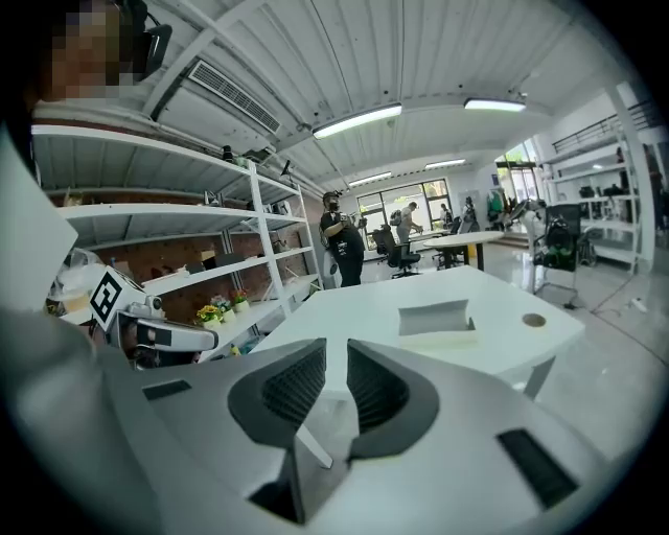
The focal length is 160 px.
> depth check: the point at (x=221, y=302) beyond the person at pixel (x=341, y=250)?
No.
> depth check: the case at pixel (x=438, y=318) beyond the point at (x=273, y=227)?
No.
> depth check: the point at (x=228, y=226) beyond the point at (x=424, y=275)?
Yes.
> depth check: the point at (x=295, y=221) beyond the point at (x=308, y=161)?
No.
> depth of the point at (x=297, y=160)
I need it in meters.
About 2.96 meters.
